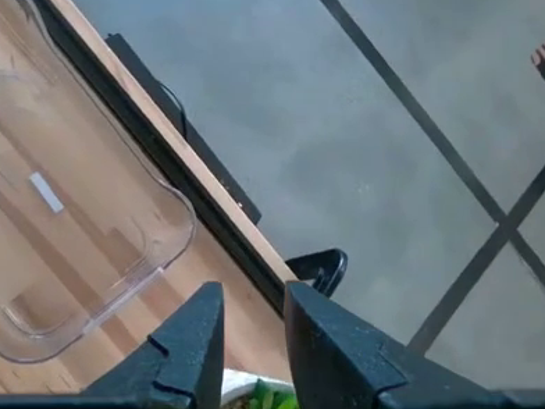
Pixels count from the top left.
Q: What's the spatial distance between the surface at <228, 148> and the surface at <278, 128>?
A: 20.4 cm
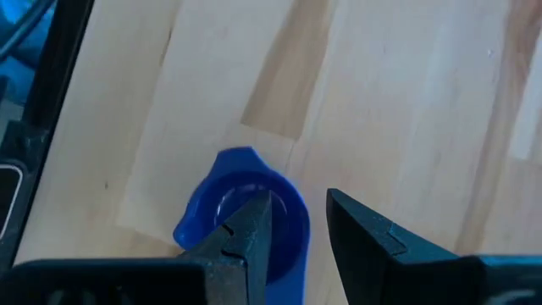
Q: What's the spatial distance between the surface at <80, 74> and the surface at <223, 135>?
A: 9.1 cm
